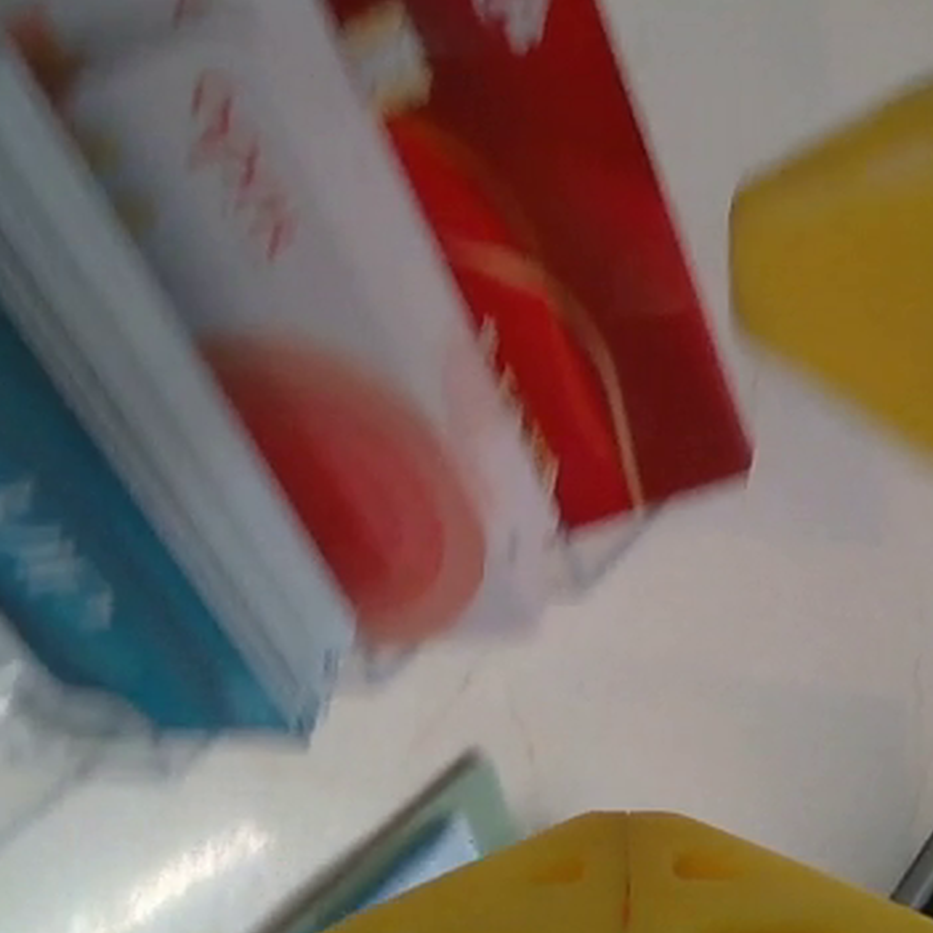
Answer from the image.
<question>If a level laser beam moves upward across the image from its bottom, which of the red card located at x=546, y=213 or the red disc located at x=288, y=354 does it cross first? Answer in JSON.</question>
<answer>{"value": "the red disc"}</answer>
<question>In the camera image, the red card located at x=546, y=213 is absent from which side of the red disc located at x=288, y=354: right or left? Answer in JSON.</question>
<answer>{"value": "left"}</answer>
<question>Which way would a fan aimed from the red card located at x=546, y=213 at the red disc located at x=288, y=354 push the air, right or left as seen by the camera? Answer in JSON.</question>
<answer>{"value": "left"}</answer>
